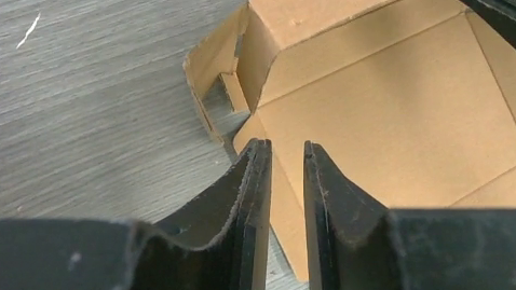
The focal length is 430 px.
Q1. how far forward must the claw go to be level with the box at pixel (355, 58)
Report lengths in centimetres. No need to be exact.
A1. 14 centimetres.

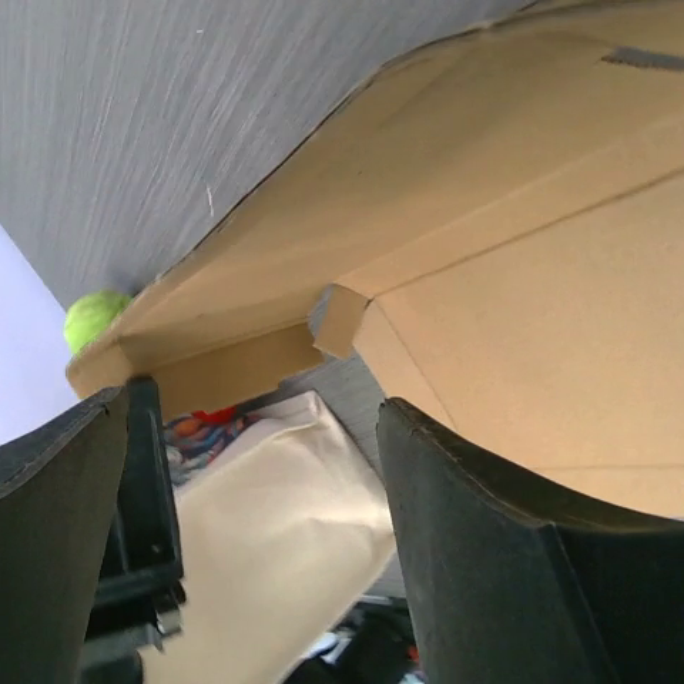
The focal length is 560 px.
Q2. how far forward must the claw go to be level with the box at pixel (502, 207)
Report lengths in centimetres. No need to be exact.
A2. 12 centimetres.

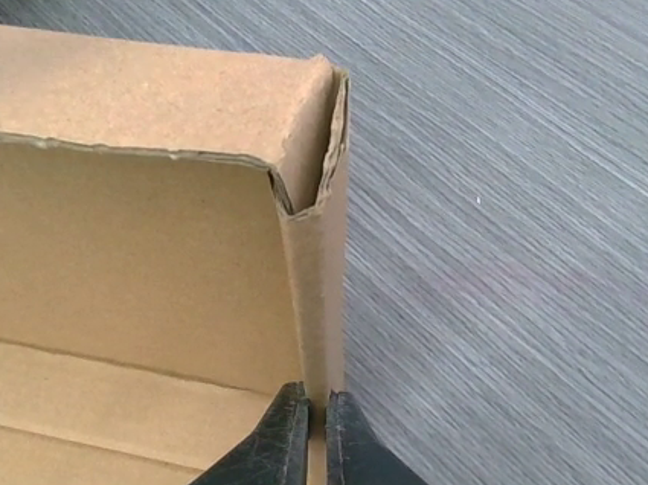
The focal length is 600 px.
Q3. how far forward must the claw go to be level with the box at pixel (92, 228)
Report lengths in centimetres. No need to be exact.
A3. 3 centimetres.

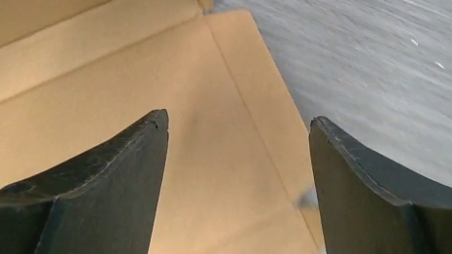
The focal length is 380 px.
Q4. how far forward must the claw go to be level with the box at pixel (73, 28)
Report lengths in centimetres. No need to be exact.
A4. 9 centimetres.

